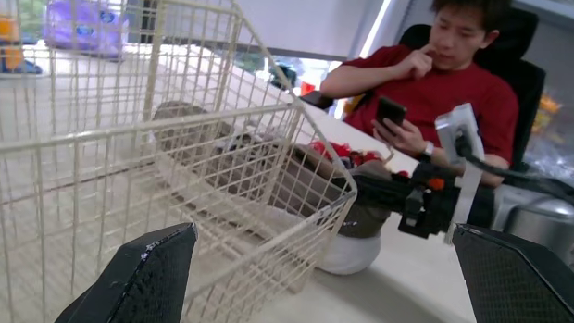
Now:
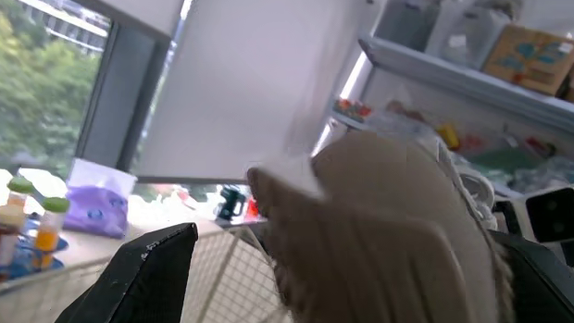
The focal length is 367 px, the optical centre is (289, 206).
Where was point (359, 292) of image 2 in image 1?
moved
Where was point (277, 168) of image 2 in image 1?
moved
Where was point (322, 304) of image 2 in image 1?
moved
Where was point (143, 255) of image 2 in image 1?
on the gripper
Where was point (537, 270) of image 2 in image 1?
on the gripper
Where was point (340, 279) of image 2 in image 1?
moved
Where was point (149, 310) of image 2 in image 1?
on the gripper
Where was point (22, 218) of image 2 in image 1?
out of view
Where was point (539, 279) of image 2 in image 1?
on the gripper
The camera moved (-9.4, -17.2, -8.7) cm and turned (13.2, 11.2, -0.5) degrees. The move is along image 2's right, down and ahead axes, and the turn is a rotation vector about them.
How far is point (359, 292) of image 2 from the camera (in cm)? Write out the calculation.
Match in image 1: it moved, so can't triangulate
Depth ≈ 7.2 cm
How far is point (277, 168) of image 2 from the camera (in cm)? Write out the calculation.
Match in image 1: it moved, so can't triangulate
Depth ≈ 8.9 cm
